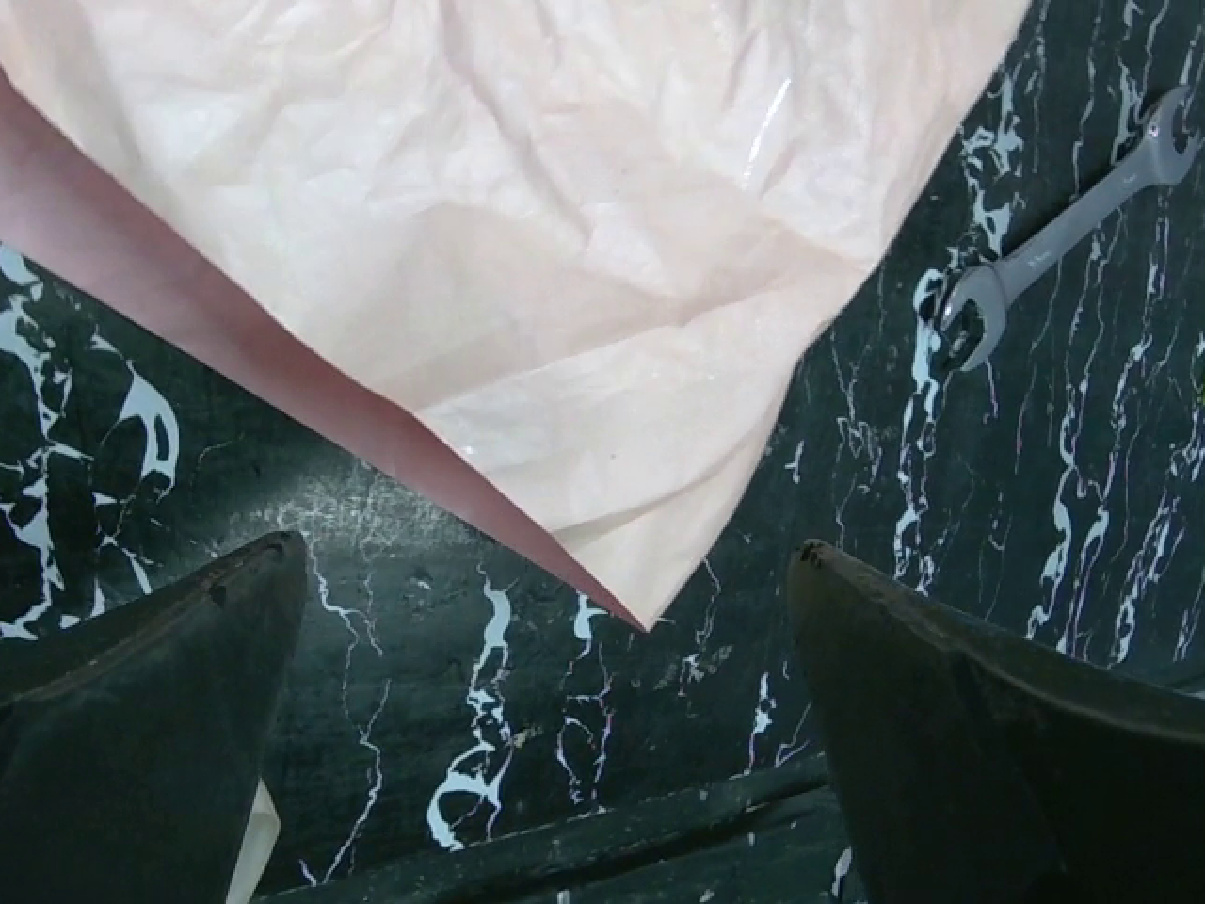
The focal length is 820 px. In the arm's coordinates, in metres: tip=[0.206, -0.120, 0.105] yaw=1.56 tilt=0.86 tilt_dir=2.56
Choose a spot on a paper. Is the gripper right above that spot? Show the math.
Paper: at (550, 202)
Where the gripper would land: (370, 472)
Gap right in the image ≈ 0.031 m
Gap up in the image ≈ 0.069 m
Image right, in the arm's axes = (cos(yaw), sin(yaw)) = (cos(1.56), sin(1.56)) = (0.011, 1.000)
Image up, in the arm's axes = (-sin(yaw), cos(yaw)) = (-1.000, 0.011)
Move = gap right × image right + gap up × image up = 0.031 × (0.011, 1.000) + 0.069 × (-1.000, 0.011) = (-0.069, 0.032) m
New position = tip + move = (0.206, -0.120) + (-0.069, 0.032) = (0.137, -0.088) m
Length of the move = √((-0.069)² + 0.032²) = 0.076 m
Lined up (within 0.02 m)? 0.076 ≥ 0.02, so no
